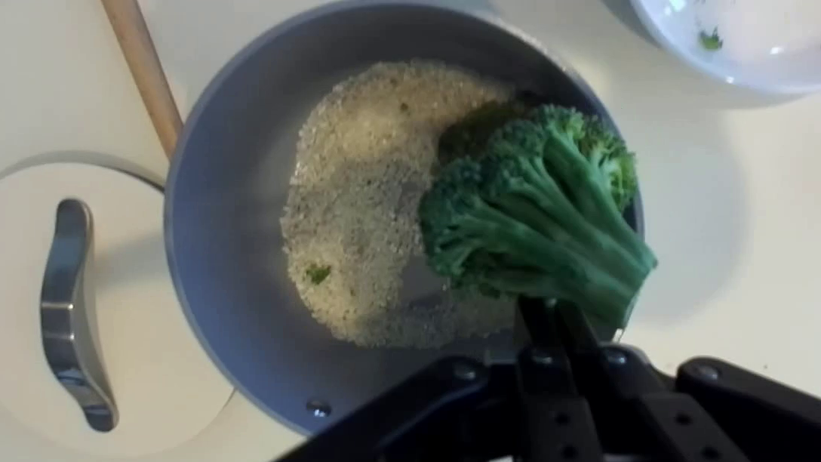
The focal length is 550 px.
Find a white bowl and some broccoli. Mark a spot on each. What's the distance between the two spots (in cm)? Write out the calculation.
White bowl: at (800, 44), depth ≈ 29.7 cm
Broccoli: at (528, 235), depth ≈ 15.5 cm
Offset in the image plane ≈ 20.1 cm
Depth offset = 29.7 - 15.5 = 14.2 cm
Straight-line distance = sqrt(offset in the image plane^2 + depth offset^2) = sqrt(20.1^2 + 14.2^2) = 24.6 cm
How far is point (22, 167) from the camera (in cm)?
34.7
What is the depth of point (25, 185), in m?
0.34
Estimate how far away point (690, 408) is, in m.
0.10
